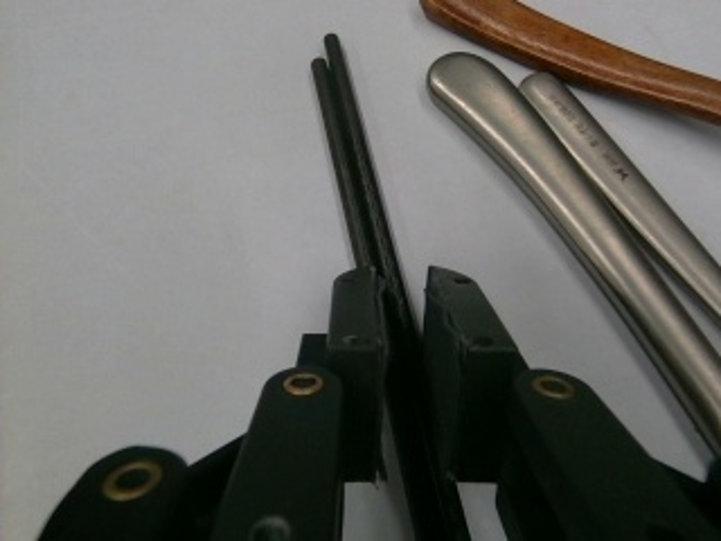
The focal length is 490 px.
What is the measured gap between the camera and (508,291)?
0.378ft

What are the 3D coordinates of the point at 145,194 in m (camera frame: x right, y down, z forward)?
(-0.056, -0.020, 0.125)

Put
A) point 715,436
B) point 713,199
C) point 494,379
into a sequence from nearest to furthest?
point 494,379, point 715,436, point 713,199

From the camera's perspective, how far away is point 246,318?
11.4cm

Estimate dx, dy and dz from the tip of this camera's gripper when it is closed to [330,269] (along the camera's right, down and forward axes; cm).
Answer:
(-1.4, -0.9, 0.5)

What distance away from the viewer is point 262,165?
12.8 cm

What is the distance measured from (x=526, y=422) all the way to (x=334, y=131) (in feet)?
0.295

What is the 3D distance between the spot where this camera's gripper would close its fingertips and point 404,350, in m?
0.019

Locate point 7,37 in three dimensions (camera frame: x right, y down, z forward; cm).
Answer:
(-10.6, -7.0, 14.4)

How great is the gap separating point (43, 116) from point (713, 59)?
18.6 cm

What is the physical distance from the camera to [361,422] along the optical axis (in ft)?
0.240

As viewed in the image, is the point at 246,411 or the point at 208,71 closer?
the point at 246,411

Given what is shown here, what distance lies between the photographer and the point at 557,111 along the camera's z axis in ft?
0.419

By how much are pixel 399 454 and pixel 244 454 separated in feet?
0.133

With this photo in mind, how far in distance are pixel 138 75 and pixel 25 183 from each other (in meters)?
0.043

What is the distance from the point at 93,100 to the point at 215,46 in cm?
3.8

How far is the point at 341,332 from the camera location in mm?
75

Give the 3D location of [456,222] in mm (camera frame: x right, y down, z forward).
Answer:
(24, -12, 121)

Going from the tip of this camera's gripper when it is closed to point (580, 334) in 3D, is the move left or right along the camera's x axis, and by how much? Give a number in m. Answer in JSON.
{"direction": "right", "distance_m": 0.043}

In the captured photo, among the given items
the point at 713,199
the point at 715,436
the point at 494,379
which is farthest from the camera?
the point at 713,199

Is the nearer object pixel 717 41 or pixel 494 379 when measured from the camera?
pixel 494 379

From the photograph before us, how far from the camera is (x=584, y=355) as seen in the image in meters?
0.110

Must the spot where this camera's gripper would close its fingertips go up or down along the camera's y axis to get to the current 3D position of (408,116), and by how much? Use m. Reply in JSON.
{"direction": "up", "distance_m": 0.050}

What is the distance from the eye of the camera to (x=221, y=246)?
12.0 centimetres

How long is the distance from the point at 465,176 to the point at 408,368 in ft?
0.184

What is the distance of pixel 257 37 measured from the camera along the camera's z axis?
5.59 inches
